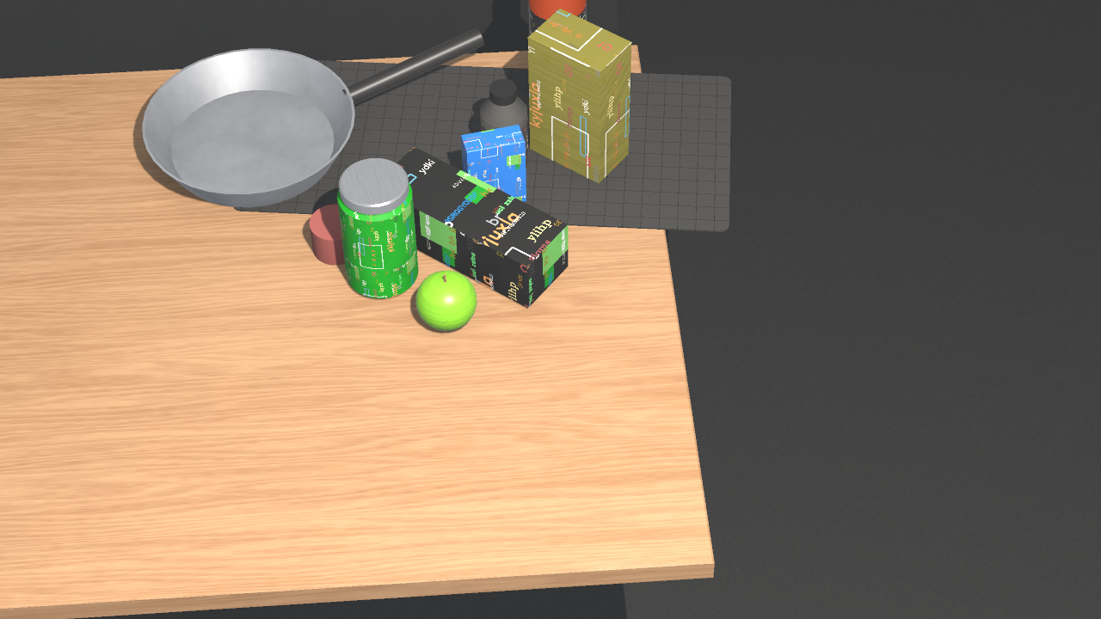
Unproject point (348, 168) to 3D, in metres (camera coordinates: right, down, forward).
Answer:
(-0.210, -0.146, 2.205)

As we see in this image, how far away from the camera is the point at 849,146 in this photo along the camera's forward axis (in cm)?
358.7

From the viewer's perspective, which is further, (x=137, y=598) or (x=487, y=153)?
(x=487, y=153)

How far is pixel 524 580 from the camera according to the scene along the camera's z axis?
80.70 inches

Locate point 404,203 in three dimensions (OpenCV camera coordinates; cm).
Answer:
(-15.1, -11.0, 219.5)

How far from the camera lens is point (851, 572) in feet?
9.888

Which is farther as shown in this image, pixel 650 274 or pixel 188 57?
pixel 188 57

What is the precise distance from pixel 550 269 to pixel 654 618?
0.856 m

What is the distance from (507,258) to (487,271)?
0.151 ft

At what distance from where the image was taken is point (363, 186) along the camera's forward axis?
7.179ft

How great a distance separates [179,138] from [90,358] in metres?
0.330

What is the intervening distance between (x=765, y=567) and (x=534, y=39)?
3.386 ft

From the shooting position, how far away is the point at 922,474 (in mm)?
3128

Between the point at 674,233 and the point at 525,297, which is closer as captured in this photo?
the point at 525,297

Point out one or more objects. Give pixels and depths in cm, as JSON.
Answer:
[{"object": "box", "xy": [497, 159], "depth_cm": 231.0}]

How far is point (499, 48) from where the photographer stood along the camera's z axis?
2968mm

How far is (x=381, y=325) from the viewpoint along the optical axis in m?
2.254

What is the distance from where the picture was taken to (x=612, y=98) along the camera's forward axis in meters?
2.317
